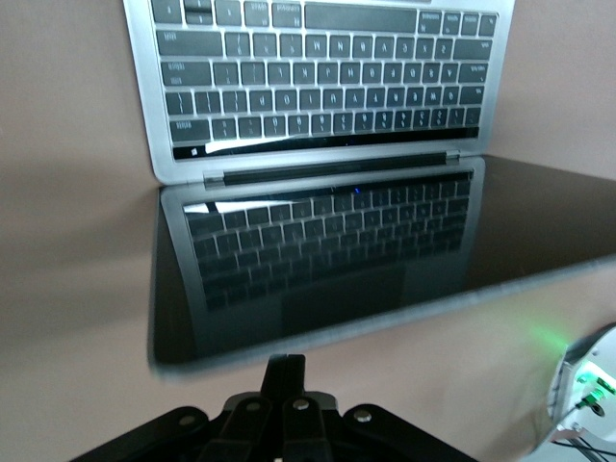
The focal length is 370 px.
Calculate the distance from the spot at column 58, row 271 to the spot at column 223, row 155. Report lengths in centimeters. 15 cm
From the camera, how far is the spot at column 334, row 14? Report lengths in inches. 11 in
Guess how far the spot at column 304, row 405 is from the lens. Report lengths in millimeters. 116 mm
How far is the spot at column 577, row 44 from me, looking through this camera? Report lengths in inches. 14 in
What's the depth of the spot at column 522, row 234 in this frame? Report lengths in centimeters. 18 cm
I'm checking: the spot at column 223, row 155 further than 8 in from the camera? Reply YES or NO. YES
